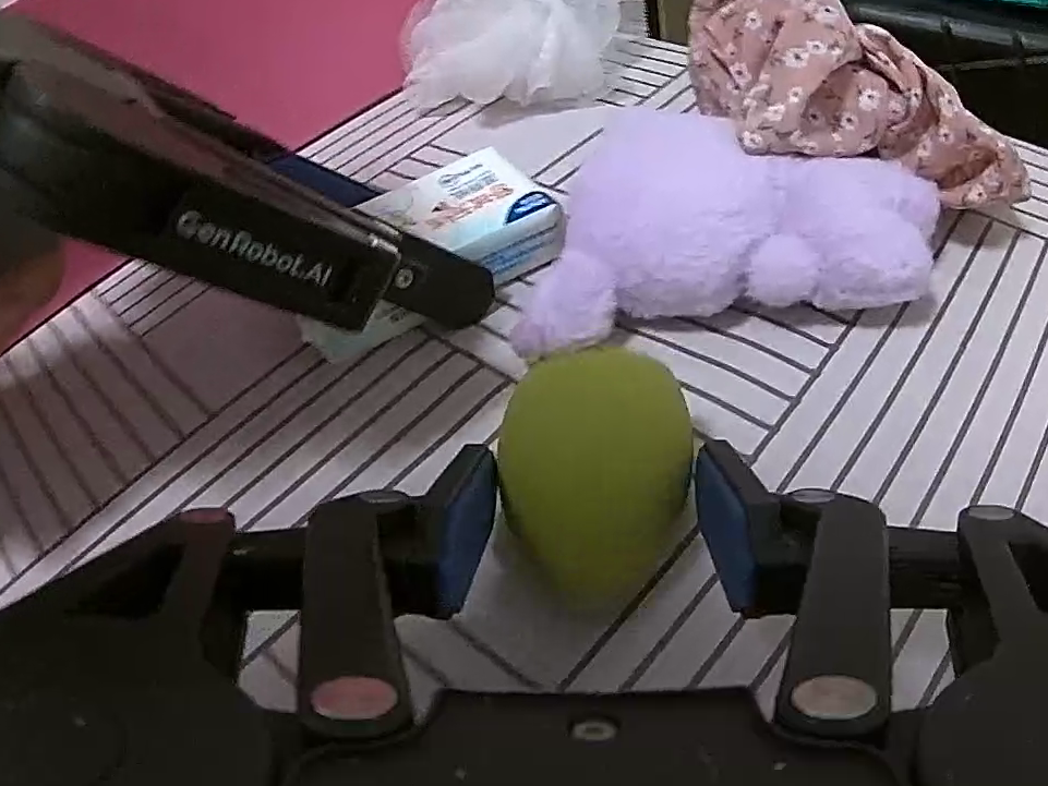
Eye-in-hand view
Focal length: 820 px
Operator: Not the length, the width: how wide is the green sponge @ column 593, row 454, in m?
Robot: ~0.034 m.
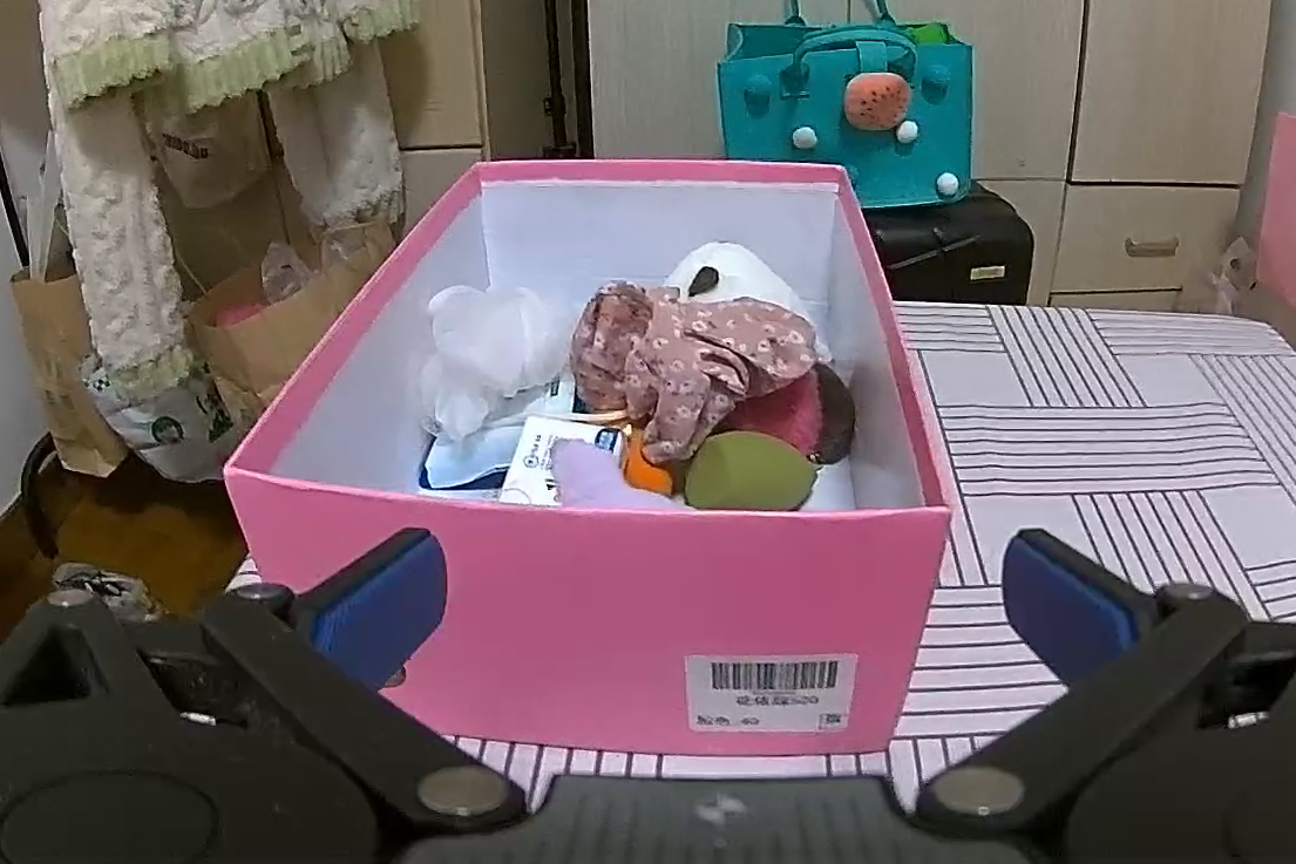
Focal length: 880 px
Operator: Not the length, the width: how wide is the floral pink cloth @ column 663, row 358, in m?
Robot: ~0.083 m.
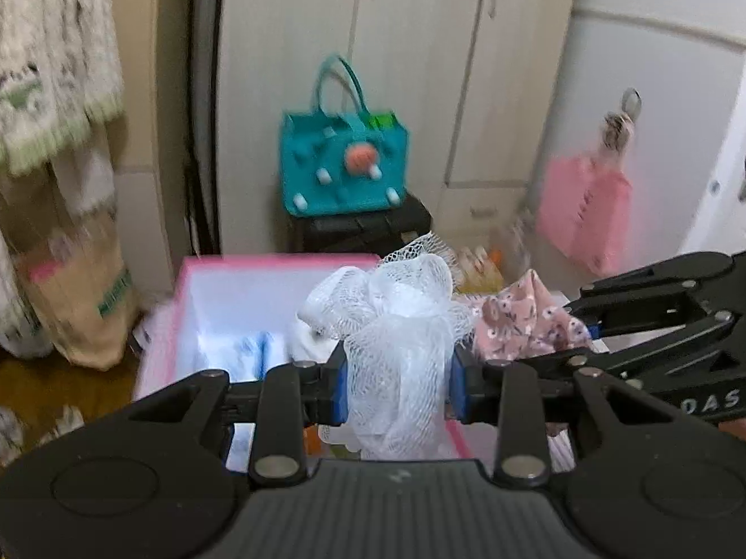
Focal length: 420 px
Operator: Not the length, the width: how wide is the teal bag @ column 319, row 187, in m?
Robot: ~0.287 m.
